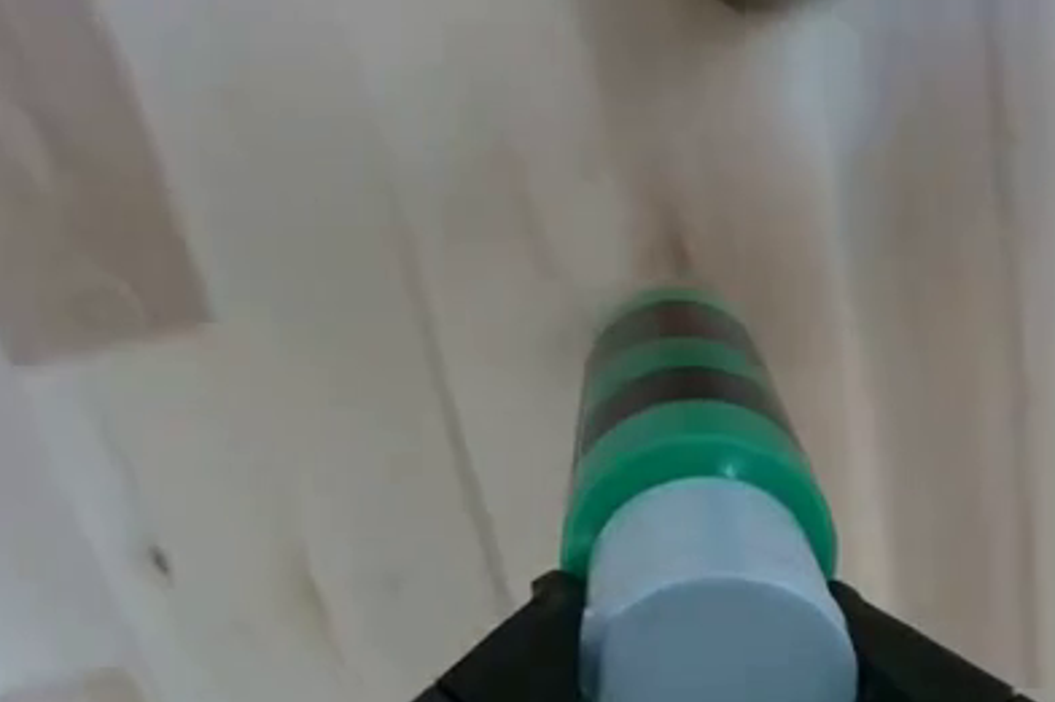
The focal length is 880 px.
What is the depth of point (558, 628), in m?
0.089
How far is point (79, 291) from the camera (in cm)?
18.0
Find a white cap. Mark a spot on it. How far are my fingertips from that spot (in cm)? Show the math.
Where the fingertips would meet: at (705, 618), depth ≈ 10.9 cm
White cap: at (714, 636), depth ≈ 8.2 cm
Forward = object depth - fingertip depth = 8.2 - 10.9 = -2.7 cm
Right of the fingertips ≈ -0.2 cm
Down from the fingertips ≈ -0.3 cm
Distance = sqrt(forward^2 + right^2 + down^2) = sqrt((-2.7)^2 + (-0.2)^2 + (-0.3)^2) = 2.7 cm
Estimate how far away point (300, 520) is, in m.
0.199
